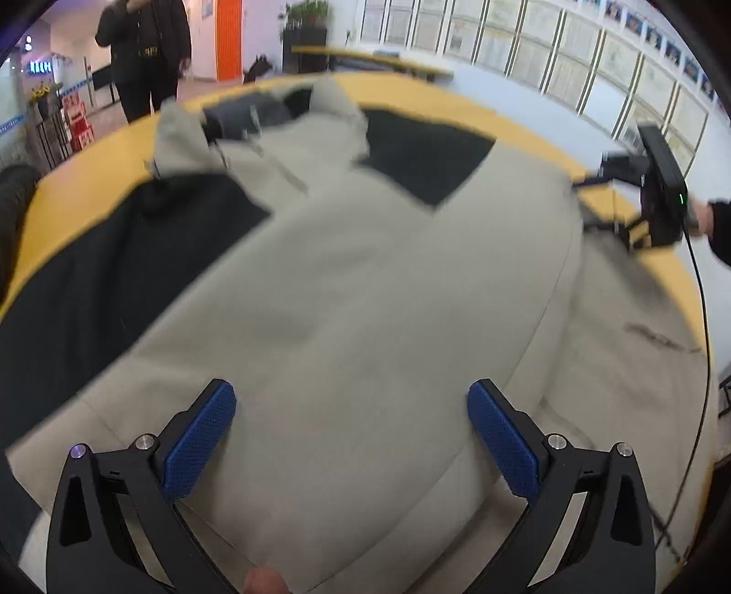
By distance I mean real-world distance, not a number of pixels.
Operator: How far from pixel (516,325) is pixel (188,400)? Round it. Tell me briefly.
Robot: Going straight from pixel (188,400) to pixel (516,325) covers 18 cm.
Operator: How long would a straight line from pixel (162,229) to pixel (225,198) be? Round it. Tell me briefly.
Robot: The distance separating pixel (162,229) and pixel (225,198) is roughly 5 cm.
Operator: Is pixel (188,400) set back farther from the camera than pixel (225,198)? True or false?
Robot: False
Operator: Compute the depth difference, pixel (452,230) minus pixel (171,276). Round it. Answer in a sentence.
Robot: Measured from the camera, pixel (452,230) sits behind pixel (171,276) by 4 cm.
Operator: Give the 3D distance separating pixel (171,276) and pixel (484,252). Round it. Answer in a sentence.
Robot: Pixel (484,252) lies at a distance from pixel (171,276) of about 21 cm.
